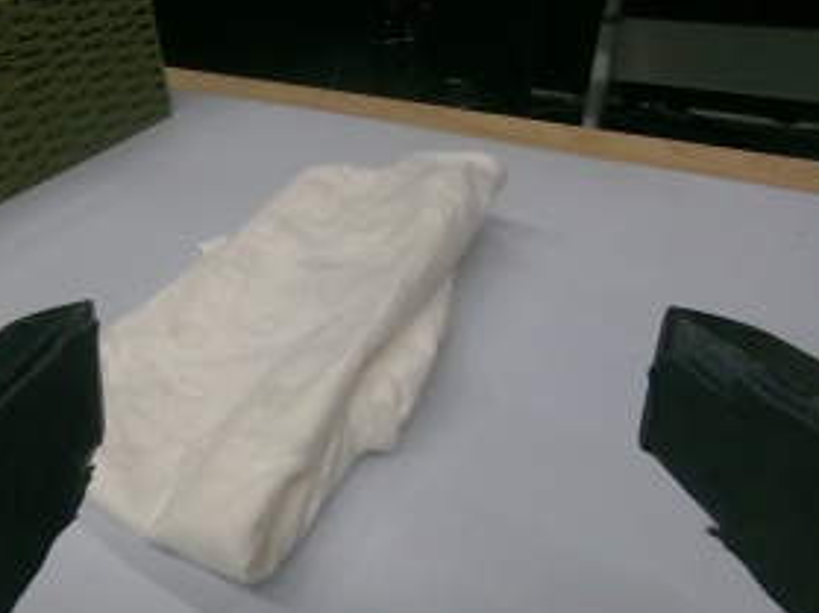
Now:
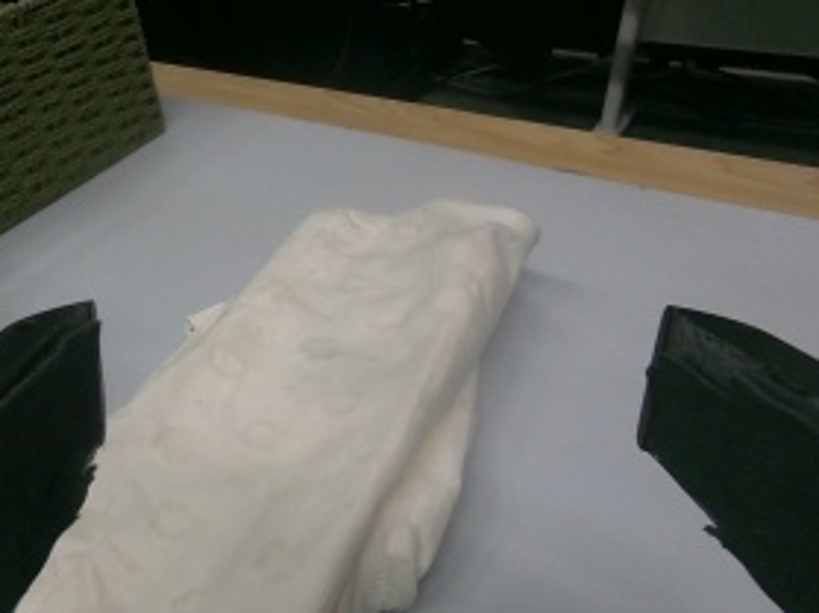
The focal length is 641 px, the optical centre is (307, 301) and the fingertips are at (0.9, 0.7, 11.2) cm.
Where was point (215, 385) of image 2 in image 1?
[222, 292]
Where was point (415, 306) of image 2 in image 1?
[398, 226]
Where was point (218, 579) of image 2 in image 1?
[227, 422]
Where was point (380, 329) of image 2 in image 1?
[368, 246]
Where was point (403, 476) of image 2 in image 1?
[387, 345]
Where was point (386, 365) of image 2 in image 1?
[372, 268]
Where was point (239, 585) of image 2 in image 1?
[246, 419]
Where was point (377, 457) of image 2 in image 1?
[365, 323]
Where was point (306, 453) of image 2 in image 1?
[303, 334]
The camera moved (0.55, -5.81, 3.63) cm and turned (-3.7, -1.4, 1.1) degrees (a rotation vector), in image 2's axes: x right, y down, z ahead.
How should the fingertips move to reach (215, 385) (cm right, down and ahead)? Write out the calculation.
Same point in image 1: (222, 292)
Lens distortion: small
With the camera's turn undone = (222, 292) rotated by (3.7, 1.4, -1.1) degrees = (237, 252)
Disparity in y = 252 - 385 = -133 px
Pixels from centre = 252 - 301 = -49 px
Depth = (focal length * move down - pixels from centre * move ahead) / disparity = (641 * (-5.81) - (-49) * 3.63) / (-133) = (-3724.21 - (-177.87)) / (-133) = -3546.34 / (-133) = 26.7 cm
Right of the camera = (x - centre x) * depth / focal length = (215 - 307) * 26.7 / 641 = -3.8 cm
Down from the camera = (y - centre y) * depth / focal length = (385 - 301) * 26.7 / 641 = 3.5 cm
Offset = (right, down, depth) - fingertips = (-3.8, 3.5, 26.7) - (0.9, 0.7, 11.2) = (-4.7, 2.8, 15.5) cm
Is that point where the fingertips would close? no
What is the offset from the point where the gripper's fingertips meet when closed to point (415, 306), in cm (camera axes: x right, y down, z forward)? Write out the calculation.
Same point in image 1: (398, 226)
Lens distortion: small
With the camera's turn undone = (398, 226) rotated by (3.7, 1.4, -1.1) degrees = (413, 181)
Disparity in y = 181 - 306 = -125 px
Pixels from centre = 181 - 301 = -120 px
Depth = (focal length * move down - pixels from centre * move ahead) / disparity = (641 * (-5.81) - (-120) * 3.63) / (-125) = (-3724.21 - (-435.6)) / (-125) = -3288.61 / (-125) = 26.3 cm
Right of the camera = (x - centre x) * depth / focal length = (415 - 307) * 26.3 / 641 = 4.4 cm
Down from the camera = (y - centre y) * depth / focal length = (306 - 301) * 26.3 / 641 = 0.2 cm
Offset = (right, down, depth) - fingertips = (4.4, 0.2, 26.3) - (0.9, 0.7, 11.2) = (3.5, -0.5, 15.1) cm
Is that point where the fingertips would close? no
